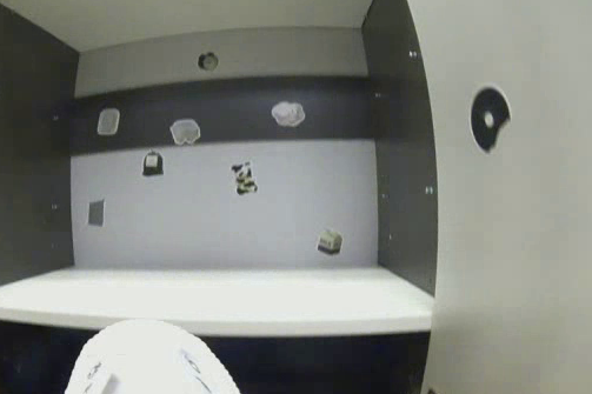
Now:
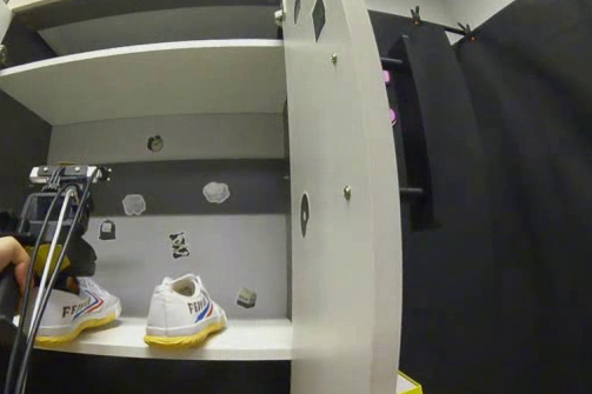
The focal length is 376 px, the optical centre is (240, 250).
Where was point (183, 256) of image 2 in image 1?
[249, 193]
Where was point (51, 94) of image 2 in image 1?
[75, 12]
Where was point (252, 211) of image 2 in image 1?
[332, 135]
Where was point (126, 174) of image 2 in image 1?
[174, 97]
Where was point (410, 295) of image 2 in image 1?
hidden
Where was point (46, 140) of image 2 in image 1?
[72, 67]
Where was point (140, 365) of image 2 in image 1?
hidden
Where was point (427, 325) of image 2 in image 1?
hidden
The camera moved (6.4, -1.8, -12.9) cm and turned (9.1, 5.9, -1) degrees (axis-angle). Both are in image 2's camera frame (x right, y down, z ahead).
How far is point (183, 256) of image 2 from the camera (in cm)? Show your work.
Same point in image 1: (249, 193)
Lens distortion: too large to triangulate
Depth ≈ 70.5 cm
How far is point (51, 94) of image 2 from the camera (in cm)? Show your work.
Same point in image 1: (75, 12)
Lens distortion: too large to triangulate
Depth ≈ 57.0 cm
